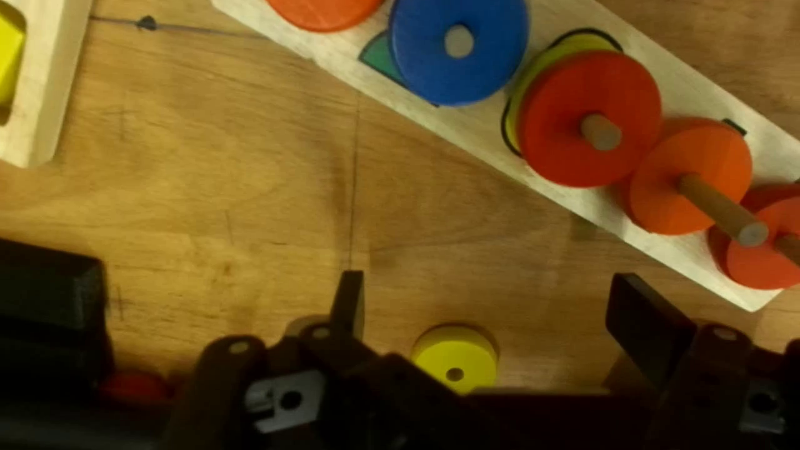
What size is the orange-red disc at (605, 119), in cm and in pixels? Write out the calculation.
True span ≈ 3.7 cm
Edges: (519, 119), (661, 119)
Apparent span = 661 - 519 = 142 px
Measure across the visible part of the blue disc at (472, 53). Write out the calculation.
True span ≈ 3.5 cm
Edges: (392, 53), (524, 53)
Apparent span = 524 - 392 = 132 px
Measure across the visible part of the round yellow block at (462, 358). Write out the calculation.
True span ≈ 3.7 cm
Edges: (425, 333), (495, 381)
Apparent span = sqrt((495 - 425)^2 + (381 - 333)^2) = 85 px
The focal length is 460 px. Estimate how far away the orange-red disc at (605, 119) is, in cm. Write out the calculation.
Depth = focal length * true span / apparent span = 460 * 3.7 / 142 = 12.0 cm
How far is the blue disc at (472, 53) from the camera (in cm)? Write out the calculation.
Depth = focal length * true span / apparent span = 460 * 3.5 / 132 = 12.2 cm
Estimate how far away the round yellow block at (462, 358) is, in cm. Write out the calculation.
Depth = focal length * true span / apparent span = 460 * 3.7 / 85 = 20.0 cm
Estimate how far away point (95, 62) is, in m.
0.151
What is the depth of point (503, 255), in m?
0.178
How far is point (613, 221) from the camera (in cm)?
15.6
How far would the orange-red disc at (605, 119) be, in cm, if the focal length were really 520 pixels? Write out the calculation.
Depth = focal length * true span / apparent span = 520 * 3.7 / 142 = 13.5 cm
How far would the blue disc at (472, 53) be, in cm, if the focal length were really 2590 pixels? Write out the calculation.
Depth = focal length * true span / apparent span = 2590 * 3.5 / 132 = 68.7 cm
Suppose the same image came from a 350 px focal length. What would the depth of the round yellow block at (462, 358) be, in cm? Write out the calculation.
Depth = focal length * true span / apparent span = 350 * 3.7 / 85 = 15.2 cm
